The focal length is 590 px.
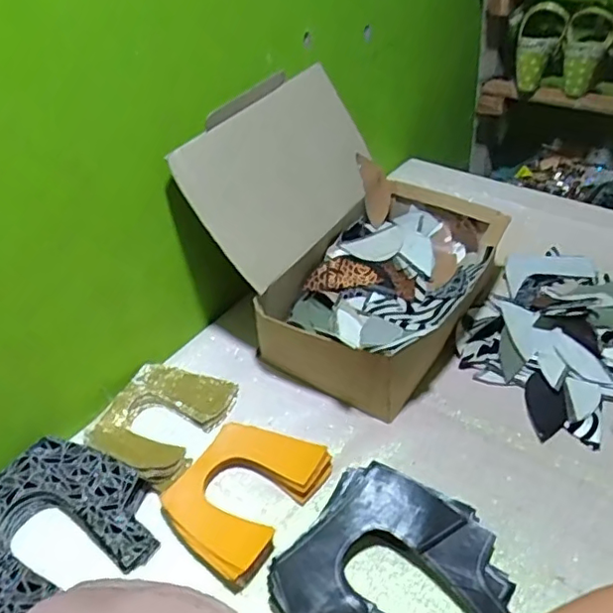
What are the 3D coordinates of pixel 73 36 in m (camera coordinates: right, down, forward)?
(-0.226, -0.263, 0.574)

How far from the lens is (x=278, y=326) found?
26.53 inches

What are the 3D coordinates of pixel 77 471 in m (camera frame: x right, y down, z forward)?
(-0.244, 0.176, 0.630)

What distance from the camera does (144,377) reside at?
0.73 meters

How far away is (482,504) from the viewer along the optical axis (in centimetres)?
59.4

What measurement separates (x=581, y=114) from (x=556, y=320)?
548mm

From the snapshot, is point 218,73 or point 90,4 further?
point 218,73

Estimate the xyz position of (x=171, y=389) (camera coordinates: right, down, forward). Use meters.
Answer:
(-0.166, 0.101, 0.724)

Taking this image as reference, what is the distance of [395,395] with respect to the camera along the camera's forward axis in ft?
2.16

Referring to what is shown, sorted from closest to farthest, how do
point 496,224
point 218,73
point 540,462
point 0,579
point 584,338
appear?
point 0,579, point 540,462, point 584,338, point 496,224, point 218,73

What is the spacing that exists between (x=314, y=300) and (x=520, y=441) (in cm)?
31.2

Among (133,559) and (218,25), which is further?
(218,25)

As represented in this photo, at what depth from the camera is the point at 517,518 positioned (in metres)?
0.58

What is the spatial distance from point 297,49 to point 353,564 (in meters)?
0.65

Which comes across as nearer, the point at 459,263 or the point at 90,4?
the point at 90,4

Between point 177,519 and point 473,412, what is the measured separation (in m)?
0.34

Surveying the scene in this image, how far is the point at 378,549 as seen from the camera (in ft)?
1.85

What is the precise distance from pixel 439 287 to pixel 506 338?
0.352 ft

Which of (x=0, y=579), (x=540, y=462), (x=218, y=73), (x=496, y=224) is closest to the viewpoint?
(x=0, y=579)

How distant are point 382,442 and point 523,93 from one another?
71.9cm

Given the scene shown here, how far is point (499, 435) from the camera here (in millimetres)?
652

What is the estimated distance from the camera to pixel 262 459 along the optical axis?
0.63 m

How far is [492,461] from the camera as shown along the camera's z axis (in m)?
0.63
